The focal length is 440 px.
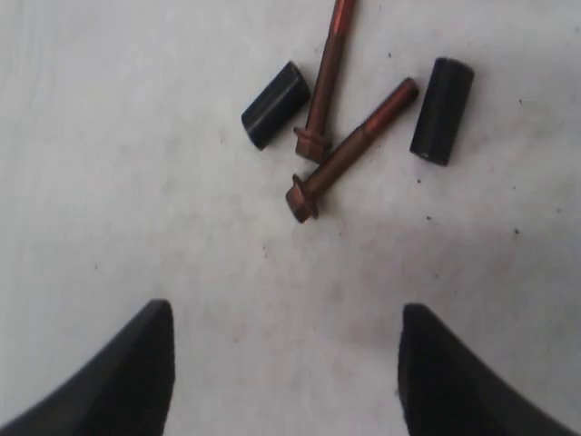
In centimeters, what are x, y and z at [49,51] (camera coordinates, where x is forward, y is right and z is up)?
(23.7, -12.7, 7.8)

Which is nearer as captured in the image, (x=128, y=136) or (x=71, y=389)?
(x=71, y=389)

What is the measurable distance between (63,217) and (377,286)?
0.568 ft

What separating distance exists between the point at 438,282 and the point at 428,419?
10.0 cm

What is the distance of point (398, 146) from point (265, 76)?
6.9 cm

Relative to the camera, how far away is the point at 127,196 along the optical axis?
23.3 centimetres

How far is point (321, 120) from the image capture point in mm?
190

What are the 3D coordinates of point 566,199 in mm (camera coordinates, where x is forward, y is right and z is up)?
(180, 112, 0)

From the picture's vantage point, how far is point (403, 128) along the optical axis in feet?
0.623

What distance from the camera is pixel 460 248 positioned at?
0.191 metres

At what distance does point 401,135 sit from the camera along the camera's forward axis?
191 mm

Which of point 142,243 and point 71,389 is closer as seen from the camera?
point 71,389

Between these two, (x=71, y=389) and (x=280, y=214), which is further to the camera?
(x=280, y=214)

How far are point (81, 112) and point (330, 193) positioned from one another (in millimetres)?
141

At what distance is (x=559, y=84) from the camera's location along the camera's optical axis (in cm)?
17.8

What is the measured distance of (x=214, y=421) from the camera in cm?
22.4

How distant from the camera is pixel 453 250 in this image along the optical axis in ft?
0.629
